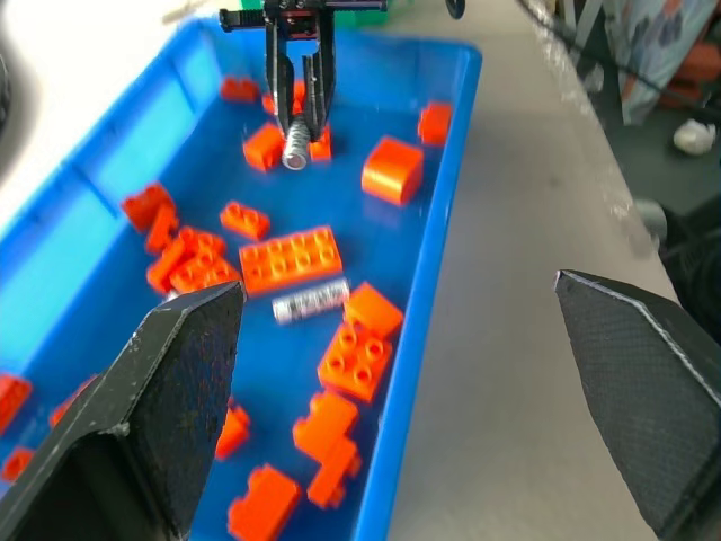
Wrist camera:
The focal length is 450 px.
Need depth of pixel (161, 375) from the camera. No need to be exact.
6 cm
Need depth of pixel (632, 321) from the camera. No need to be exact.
7 cm
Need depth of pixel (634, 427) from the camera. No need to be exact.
7 cm
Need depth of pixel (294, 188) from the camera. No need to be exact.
31 cm
